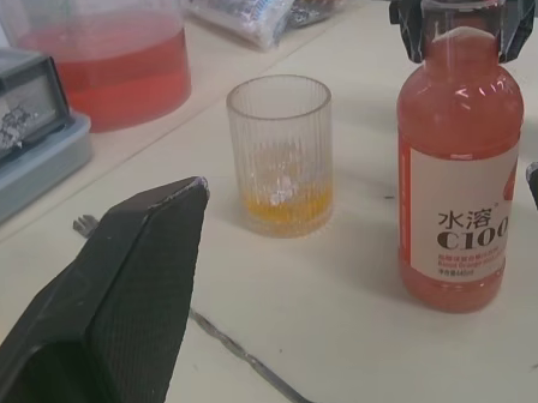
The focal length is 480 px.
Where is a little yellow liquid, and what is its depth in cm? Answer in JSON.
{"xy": [280, 205], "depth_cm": 31.3}
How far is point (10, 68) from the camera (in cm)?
35.4
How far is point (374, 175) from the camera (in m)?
0.38
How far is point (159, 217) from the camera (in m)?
0.07
